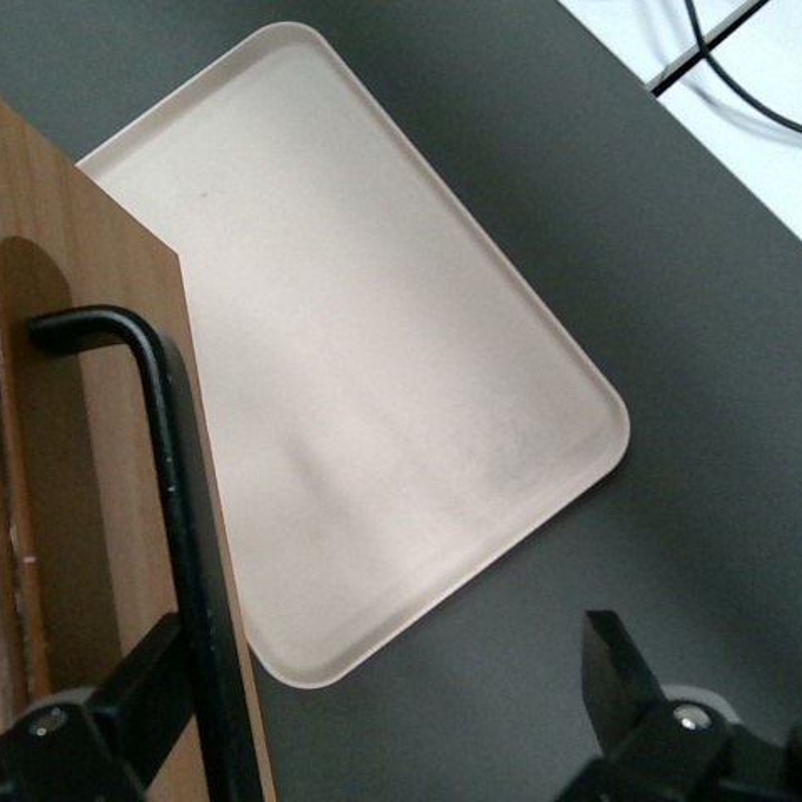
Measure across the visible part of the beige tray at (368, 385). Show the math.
Real size ≈ 38.8 cm
Opposite edges: (130, 124), (475, 575)
Size in the image = √((475 - 130)² + (575 - 124)²) = 568 px
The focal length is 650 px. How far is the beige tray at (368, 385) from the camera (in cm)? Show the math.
Depth = focal length · real size / size in the image = 650 · 38.8 / 568 = 44.4 cm
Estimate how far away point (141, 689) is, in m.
0.111
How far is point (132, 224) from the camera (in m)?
0.239
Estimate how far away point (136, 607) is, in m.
0.173
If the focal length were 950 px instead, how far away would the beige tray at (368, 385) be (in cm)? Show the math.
Depth = focal length · real size / size in the image = 950 · 38.8 / 568 = 64.9 cm
